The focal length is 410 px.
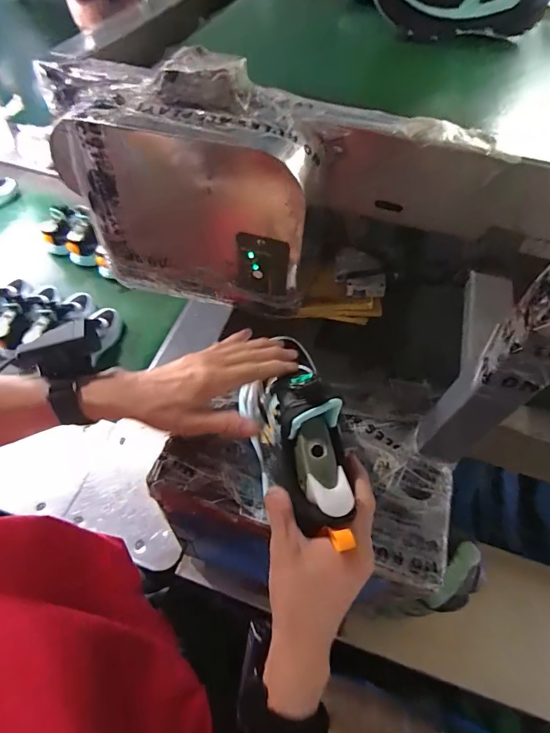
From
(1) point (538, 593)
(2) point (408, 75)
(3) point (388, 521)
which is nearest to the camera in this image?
(3) point (388, 521)

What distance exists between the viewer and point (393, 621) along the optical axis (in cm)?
72.4

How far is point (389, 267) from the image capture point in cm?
51.1

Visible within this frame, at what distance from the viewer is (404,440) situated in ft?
1.524

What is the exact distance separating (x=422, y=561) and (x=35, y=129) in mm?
1860

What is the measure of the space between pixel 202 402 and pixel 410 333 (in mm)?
412

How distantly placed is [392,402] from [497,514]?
715 mm

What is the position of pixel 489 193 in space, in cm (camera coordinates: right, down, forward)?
(20.8, -16.8, 41.4)

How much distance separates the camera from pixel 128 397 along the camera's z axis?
37.7cm

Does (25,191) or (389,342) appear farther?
(25,191)

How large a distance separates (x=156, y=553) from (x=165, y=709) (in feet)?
1.263

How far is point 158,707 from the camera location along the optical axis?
0.383 metres

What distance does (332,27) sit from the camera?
2.177 feet

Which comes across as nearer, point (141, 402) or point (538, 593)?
point (141, 402)

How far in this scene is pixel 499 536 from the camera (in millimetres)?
976

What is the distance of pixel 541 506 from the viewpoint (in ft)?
3.179

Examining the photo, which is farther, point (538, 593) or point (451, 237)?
point (538, 593)

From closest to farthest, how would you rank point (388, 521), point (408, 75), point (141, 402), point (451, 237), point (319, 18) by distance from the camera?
point (141, 402) < point (388, 521) < point (451, 237) < point (408, 75) < point (319, 18)

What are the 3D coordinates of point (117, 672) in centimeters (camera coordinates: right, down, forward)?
(-13.2, 25.7, 33.4)

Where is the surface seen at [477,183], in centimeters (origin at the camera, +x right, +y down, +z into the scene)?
(19.5, -17.6, 40.9)

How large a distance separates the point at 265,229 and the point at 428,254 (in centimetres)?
19.5

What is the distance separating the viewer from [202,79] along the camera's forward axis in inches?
15.17

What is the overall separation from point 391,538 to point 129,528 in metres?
0.550
